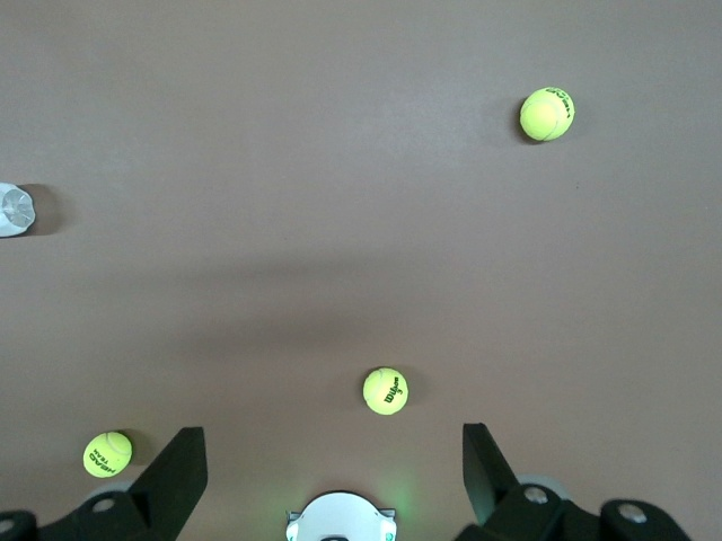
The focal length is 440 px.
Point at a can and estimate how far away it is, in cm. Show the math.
Pixel: (12, 210)
Edges: (18, 187), (18, 234)
Size in pixels = 234 - 187 = 47 px
Real size ≈ 6.8 cm
Distance = focal length × real size / size in pixels = 440 × 6.8 / 47 = 63.7 cm
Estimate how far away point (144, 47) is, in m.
0.60
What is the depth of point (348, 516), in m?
0.70
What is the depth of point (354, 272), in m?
0.66
